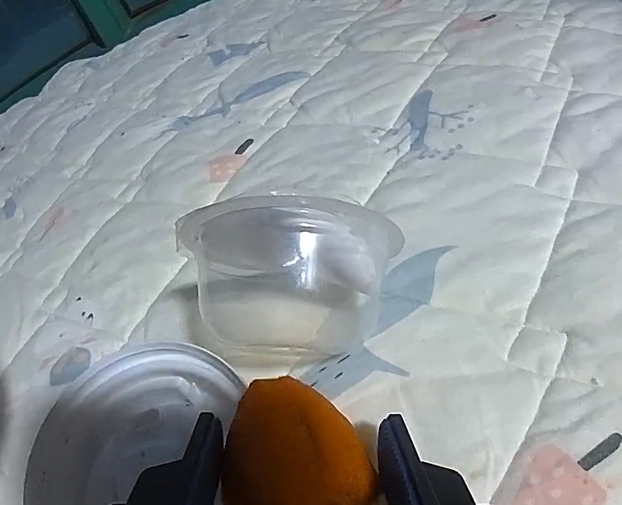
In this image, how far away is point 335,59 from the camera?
0.291 metres

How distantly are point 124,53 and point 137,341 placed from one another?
1.309 feet

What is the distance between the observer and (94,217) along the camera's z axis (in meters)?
0.262

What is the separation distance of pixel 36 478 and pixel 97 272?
11.3cm

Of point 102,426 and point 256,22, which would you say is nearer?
point 102,426

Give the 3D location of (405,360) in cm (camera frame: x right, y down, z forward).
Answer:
(3.0, 3.3, 14.5)

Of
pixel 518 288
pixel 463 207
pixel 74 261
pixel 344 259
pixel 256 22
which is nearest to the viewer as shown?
pixel 344 259

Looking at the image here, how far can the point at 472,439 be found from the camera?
0.122m

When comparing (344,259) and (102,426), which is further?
(102,426)

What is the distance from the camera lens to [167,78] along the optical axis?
0.366 m

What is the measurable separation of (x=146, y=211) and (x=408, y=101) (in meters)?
0.148

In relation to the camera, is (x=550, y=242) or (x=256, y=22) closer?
(x=550, y=242)

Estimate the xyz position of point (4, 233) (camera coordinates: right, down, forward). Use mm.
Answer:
(-220, -19, 296)

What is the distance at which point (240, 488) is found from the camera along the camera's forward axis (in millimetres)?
106

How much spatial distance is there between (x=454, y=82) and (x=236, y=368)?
18.2cm

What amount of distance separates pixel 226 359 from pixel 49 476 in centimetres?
8.1

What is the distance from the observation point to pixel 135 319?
0.641 feet

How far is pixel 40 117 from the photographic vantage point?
0.433 meters

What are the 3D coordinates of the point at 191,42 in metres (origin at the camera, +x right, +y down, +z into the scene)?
(-0.109, -0.198, 0.409)

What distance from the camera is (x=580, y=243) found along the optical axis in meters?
0.151

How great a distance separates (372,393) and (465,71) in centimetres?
18.6

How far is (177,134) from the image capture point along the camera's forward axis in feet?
0.954

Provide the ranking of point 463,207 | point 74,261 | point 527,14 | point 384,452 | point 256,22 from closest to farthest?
point 384,452 < point 463,207 < point 74,261 < point 527,14 < point 256,22
